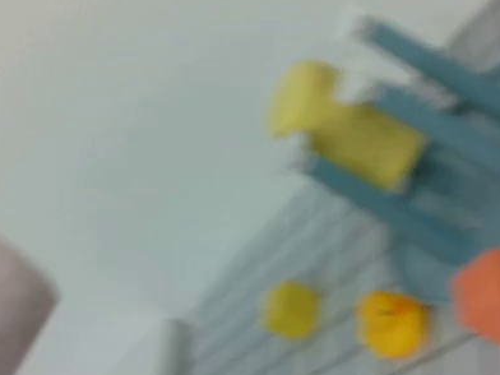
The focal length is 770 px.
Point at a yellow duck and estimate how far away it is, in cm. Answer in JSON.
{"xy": [393, 318], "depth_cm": 49.8}
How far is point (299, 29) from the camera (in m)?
0.648
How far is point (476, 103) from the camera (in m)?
0.486
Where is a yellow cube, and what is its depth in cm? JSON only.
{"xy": [291, 306], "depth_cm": 62.4}
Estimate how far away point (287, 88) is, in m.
0.477
